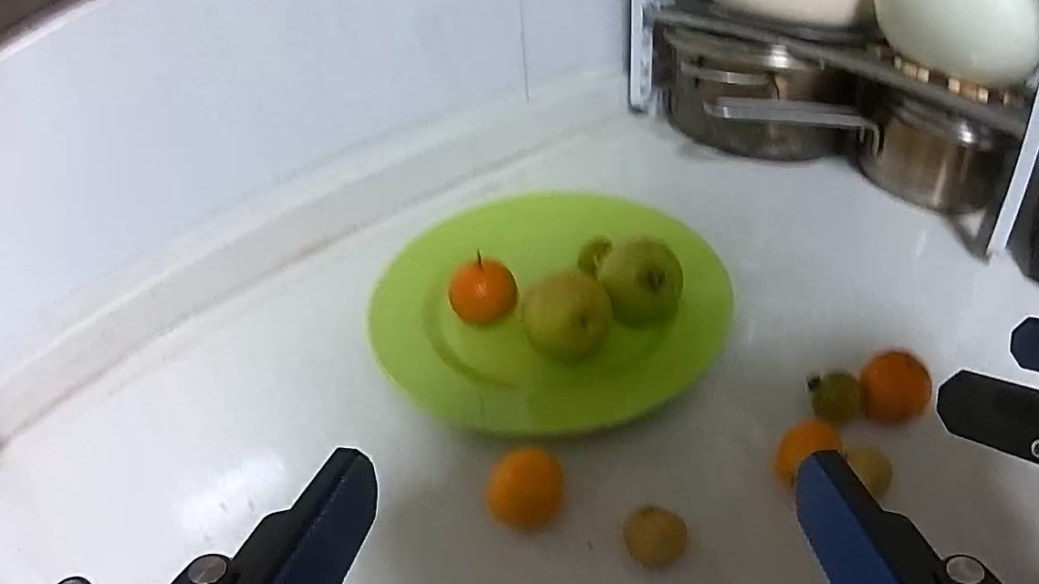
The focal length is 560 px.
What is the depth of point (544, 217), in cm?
40.8
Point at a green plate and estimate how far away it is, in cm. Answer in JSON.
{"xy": [478, 379], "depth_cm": 29.8}
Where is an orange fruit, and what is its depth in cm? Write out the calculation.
Location: (524, 489)
Edges: (486, 488), (563, 488)
Span in pixels = 563 - 486 = 77 px
Physical span: about 3.3 cm
Depth = focal length * physical span / span in pixels = 560 * 3.3 / 77 = 24.0 cm
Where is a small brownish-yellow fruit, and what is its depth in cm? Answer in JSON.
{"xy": [655, 535], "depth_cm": 21.2}
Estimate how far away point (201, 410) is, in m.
0.29
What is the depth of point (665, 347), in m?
0.31
